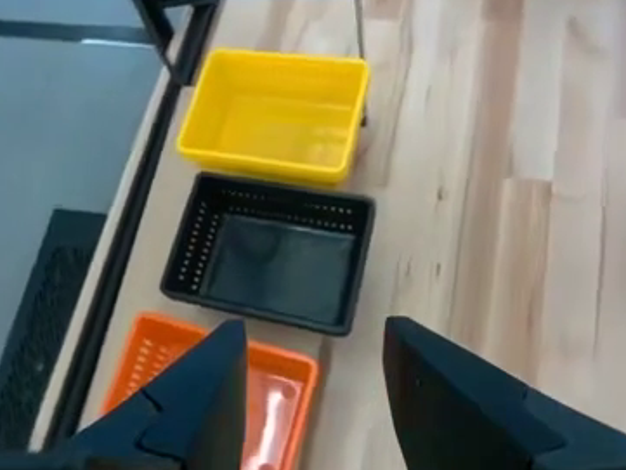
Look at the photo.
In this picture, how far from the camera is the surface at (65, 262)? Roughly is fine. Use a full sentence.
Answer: The image puts the surface at (65, 262) at a depth of 91 cm.
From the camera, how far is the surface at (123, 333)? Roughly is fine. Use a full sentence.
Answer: The camera's distance to the surface at (123, 333) comes out to 51 cm.
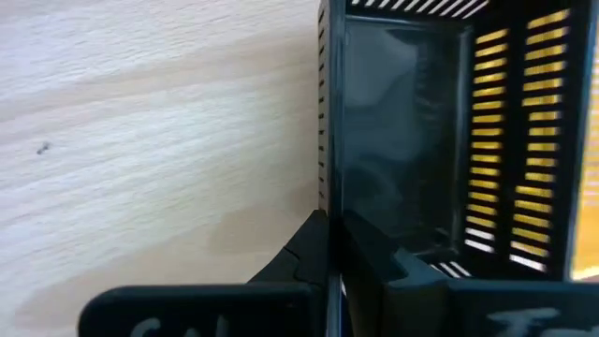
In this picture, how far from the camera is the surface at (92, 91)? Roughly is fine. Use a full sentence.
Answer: The image puts the surface at (92, 91) at a depth of 14 cm.
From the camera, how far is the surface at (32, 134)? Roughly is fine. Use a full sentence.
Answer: The camera's distance to the surface at (32, 134) comes out to 14 cm.
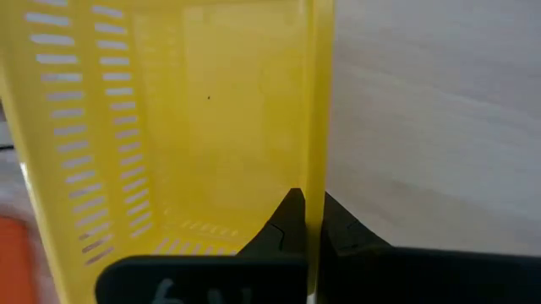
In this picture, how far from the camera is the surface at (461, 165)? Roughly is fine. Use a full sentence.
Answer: The image puts the surface at (461, 165) at a depth of 18 cm.
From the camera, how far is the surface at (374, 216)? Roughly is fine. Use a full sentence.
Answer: The camera's distance to the surface at (374, 216) comes out to 20 cm.
